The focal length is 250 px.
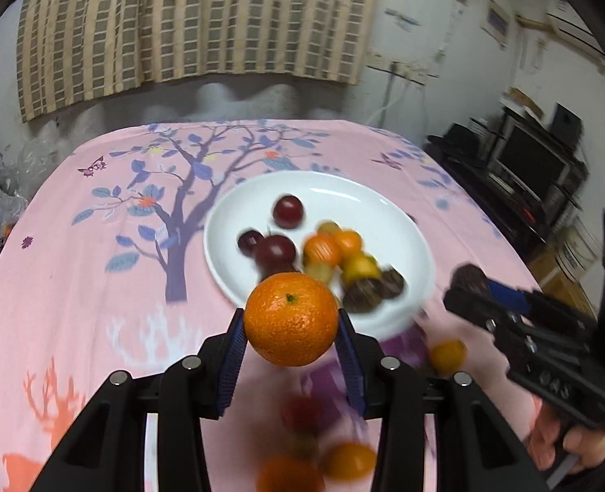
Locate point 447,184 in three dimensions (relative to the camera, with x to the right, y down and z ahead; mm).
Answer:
(319, -137, 471)

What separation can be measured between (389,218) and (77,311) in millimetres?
394

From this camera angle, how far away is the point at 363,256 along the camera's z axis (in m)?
0.229

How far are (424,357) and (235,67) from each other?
36.24 inches

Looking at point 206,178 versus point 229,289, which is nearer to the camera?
point 229,289

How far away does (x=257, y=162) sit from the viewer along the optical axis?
401 mm

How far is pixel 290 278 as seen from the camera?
0.362ft

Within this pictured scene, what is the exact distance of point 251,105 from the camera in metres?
0.875

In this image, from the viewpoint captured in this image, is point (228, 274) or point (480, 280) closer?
point (480, 280)

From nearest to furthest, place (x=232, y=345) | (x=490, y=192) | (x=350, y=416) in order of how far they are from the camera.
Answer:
(x=232, y=345) < (x=350, y=416) < (x=490, y=192)

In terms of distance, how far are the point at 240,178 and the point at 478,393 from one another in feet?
1.240

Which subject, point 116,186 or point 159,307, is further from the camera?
point 116,186

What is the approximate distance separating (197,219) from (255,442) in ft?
0.832

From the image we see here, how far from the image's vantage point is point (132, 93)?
2.169 ft

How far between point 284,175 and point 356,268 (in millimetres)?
182

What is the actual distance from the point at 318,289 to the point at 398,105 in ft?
3.978

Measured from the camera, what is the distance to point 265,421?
154 mm

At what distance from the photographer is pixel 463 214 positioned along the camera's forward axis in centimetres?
40.2

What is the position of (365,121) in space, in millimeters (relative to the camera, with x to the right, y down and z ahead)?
(300, -578, 1041)

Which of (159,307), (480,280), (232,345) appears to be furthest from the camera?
(159,307)

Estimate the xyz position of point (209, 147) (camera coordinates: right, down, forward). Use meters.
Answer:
(-0.169, -0.182, 0.414)

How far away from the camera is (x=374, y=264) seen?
22.5 cm

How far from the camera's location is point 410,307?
21.9cm
